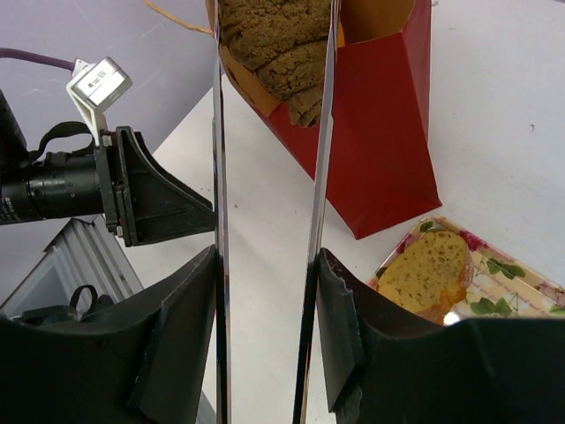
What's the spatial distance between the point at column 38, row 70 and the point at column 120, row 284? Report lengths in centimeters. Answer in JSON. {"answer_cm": 37.2}
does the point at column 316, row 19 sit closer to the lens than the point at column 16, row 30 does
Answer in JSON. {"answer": true}
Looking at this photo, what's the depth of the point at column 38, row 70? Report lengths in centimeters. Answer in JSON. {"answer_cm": 53.3}
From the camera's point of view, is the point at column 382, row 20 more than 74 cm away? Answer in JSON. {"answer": false}
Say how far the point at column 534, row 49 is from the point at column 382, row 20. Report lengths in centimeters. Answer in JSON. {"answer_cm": 21.1}
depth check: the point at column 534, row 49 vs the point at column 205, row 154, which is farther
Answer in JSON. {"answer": "point at column 205, row 154"}
